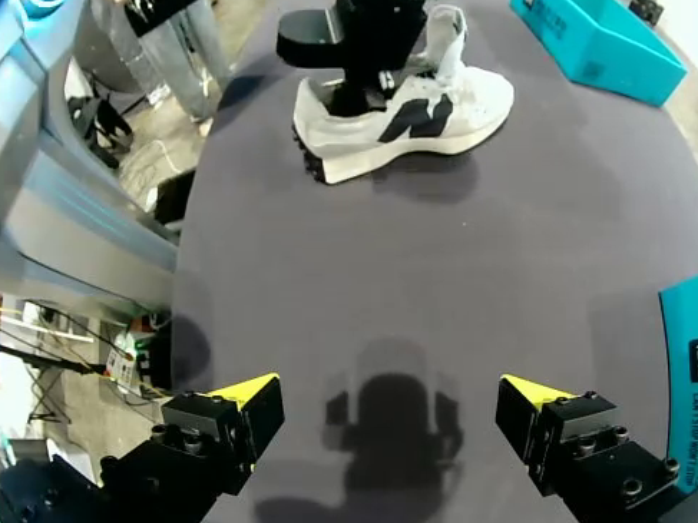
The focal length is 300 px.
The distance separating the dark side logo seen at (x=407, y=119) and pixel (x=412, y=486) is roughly 378mm.
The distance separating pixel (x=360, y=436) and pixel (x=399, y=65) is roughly 353mm.
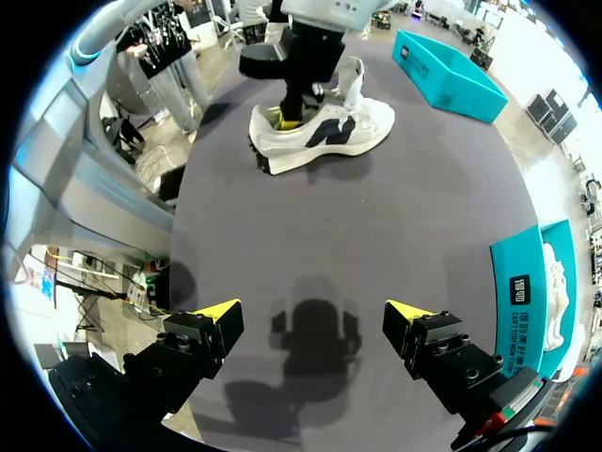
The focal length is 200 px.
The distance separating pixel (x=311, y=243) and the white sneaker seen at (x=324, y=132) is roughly 178mm.
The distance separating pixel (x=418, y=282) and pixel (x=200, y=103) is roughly 1844mm.
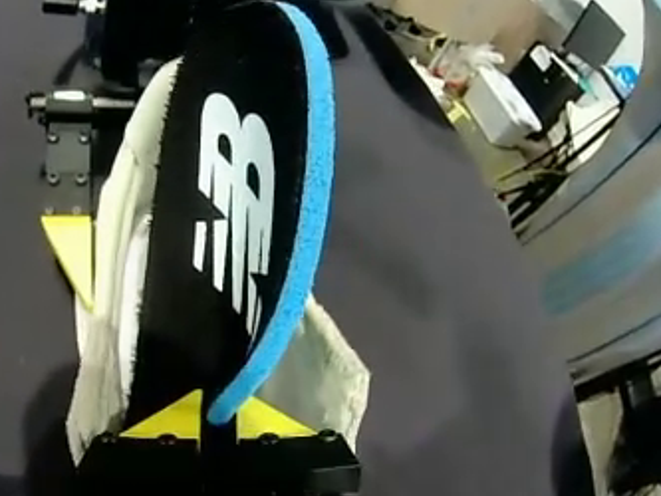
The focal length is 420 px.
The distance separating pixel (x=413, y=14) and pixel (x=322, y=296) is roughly 2637mm.
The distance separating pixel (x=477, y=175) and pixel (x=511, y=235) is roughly 67mm.
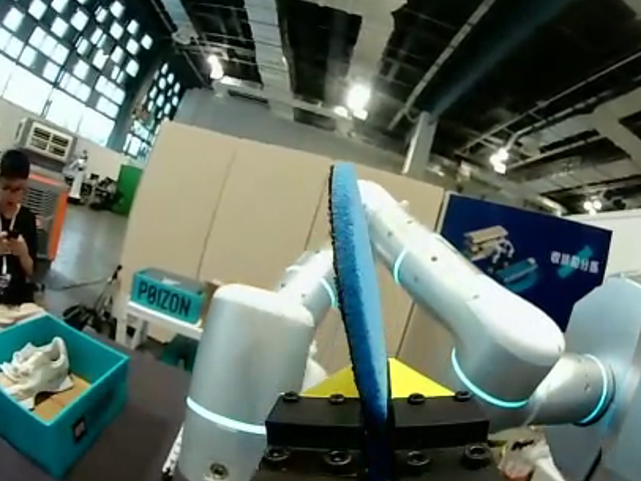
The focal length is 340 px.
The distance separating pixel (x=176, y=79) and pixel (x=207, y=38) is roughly 2055mm.
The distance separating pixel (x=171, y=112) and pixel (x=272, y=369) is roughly 9800mm.
